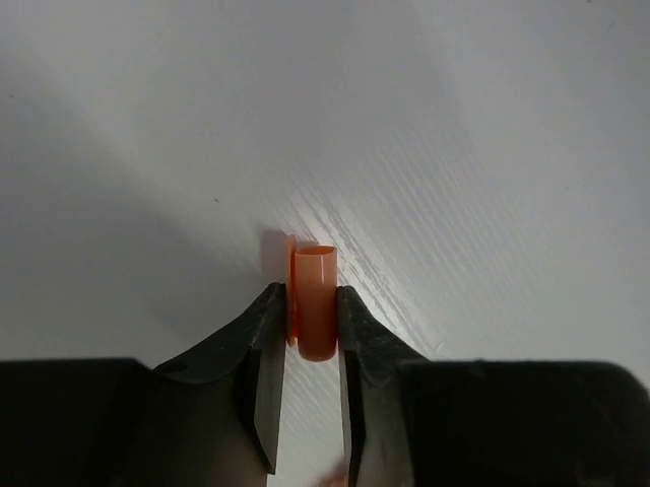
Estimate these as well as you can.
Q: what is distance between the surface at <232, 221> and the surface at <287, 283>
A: About 31 millimetres apart.
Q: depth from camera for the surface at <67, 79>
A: Approximately 123 millimetres.
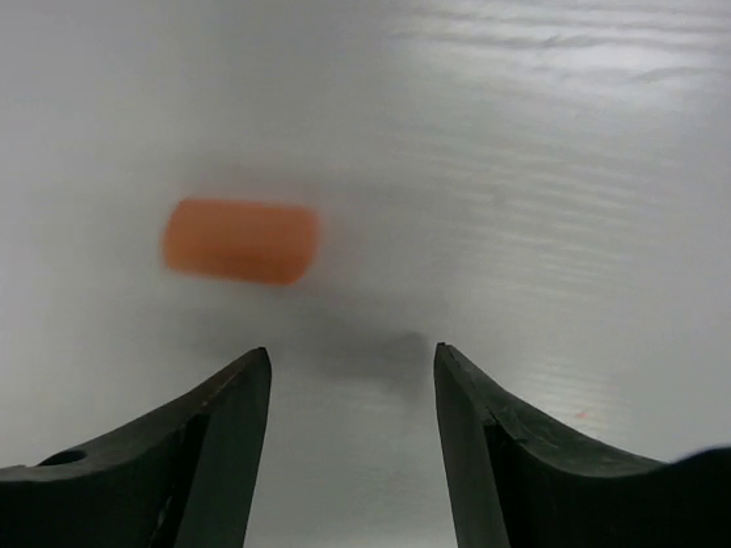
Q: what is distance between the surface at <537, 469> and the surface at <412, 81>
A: About 115 millimetres apart.
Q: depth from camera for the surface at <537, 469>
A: Approximately 62 millimetres.
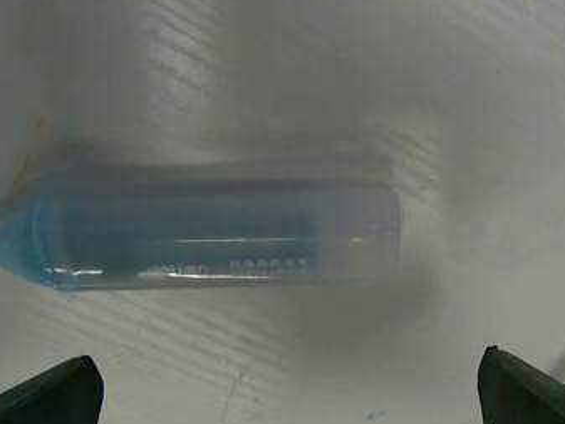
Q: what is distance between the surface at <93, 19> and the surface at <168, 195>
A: About 40 millimetres apart.
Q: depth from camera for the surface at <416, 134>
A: Approximately 142 millimetres.
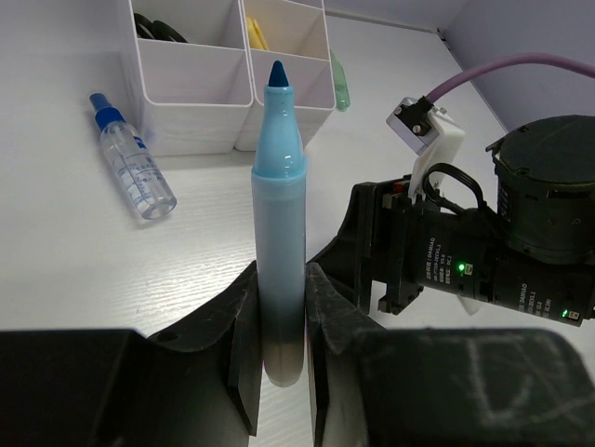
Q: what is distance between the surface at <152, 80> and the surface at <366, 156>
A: About 268 millimetres apart.
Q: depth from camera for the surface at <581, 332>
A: Approximately 478 millimetres.
